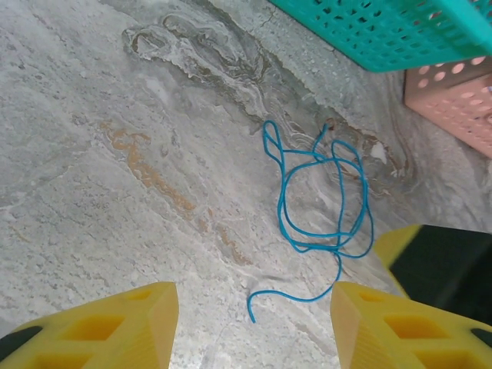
1. In the frame, which way do you look from the pink basket at 450,92 to find the teal basket at 385,34: down or up?
A. down
B. up
B
2. Would a 26 cm advance along the gripper axis move the fingertips beyond the level of the teal basket at 385,34?
A. No
B. Yes
B
3. Judging by the photo, are the gripper fingertips left of the pink basket at 450,92 or right of it?
A. right
B. left
B
4. Is the teal basket at 385,34 located left of the jaws in this frame?
A. No
B. Yes
A
